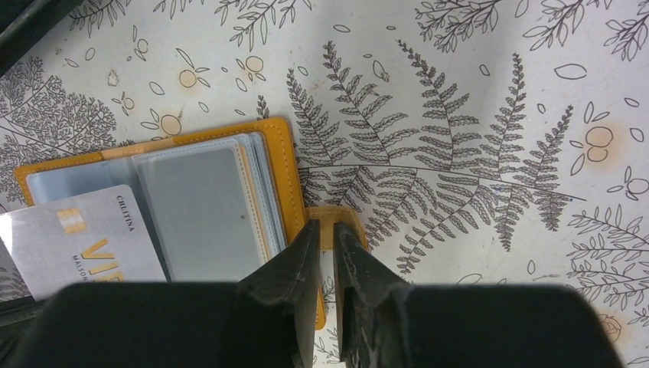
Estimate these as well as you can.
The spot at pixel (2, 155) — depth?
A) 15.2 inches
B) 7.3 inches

B)

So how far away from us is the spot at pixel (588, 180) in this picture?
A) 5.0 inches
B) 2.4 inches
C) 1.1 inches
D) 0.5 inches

A)

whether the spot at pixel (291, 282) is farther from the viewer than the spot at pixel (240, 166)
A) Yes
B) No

B)

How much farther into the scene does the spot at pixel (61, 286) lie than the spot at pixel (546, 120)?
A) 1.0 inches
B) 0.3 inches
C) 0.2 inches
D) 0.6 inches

A)

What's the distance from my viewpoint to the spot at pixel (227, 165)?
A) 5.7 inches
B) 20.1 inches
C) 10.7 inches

A)

